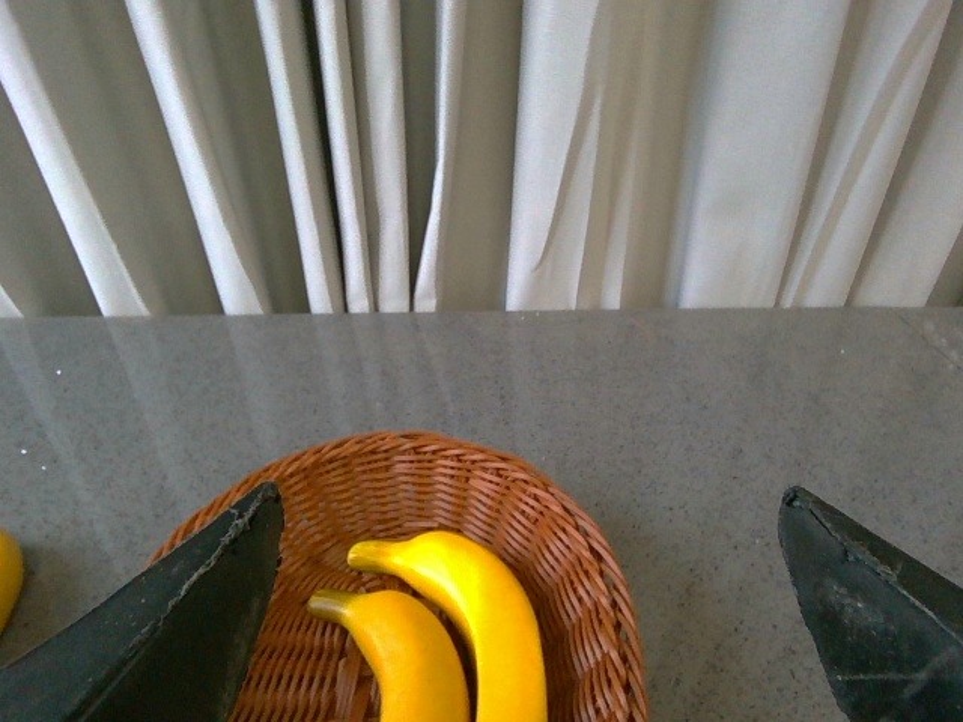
is the banana at (453, 570) too far away for the fingertips if they can only reach 38 centimetres?
=> no
If the gripper's fingertips can go 47 centimetres, is the brown wicker basket at (352, 489) close enough to reach in a straight line?
=> yes
